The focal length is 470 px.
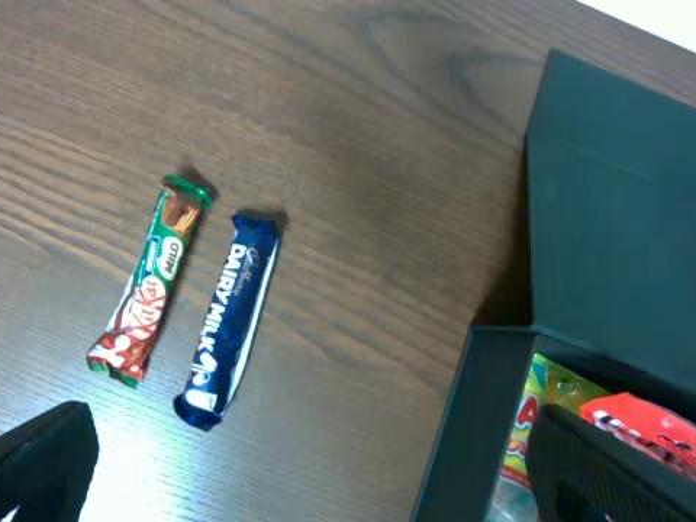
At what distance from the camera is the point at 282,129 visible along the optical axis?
1.149 feet

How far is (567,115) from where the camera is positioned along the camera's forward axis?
1.298ft

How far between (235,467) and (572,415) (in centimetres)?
28.2

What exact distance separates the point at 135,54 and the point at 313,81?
0.13 metres

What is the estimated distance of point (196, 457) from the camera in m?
0.31

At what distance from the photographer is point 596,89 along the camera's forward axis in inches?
15.93

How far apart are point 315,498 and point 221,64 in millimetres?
322

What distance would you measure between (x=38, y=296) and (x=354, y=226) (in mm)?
227

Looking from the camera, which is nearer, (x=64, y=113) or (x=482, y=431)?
(x=482, y=431)

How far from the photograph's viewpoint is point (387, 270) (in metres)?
0.35

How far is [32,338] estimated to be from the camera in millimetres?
300

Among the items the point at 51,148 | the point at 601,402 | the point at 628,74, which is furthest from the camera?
the point at 628,74

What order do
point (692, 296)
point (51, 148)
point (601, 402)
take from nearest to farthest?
point (601, 402), point (51, 148), point (692, 296)

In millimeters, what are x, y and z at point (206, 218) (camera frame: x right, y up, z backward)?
(-102, 31, -332)

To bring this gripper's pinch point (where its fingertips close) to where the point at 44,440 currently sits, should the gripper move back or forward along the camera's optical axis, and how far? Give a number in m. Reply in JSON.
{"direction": "back", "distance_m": 0.021}

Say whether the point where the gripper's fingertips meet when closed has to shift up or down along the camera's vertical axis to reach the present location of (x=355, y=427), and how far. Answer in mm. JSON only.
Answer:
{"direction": "down", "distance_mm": 84}

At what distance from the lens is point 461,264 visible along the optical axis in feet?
1.20

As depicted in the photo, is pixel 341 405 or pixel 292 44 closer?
pixel 341 405

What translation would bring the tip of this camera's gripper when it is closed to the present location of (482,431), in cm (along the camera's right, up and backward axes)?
(9.2, -7.2, -20.5)

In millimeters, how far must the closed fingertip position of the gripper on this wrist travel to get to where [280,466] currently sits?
256

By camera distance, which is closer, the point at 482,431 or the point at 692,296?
the point at 482,431

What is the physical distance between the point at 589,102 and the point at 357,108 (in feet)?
0.64

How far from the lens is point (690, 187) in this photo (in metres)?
0.41

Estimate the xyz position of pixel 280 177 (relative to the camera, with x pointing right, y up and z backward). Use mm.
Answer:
(-51, 62, -346)

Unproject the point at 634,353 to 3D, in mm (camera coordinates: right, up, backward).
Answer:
(172, -56, -298)

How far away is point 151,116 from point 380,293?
21.2 centimetres

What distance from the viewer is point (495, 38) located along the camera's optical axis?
15.52 inches
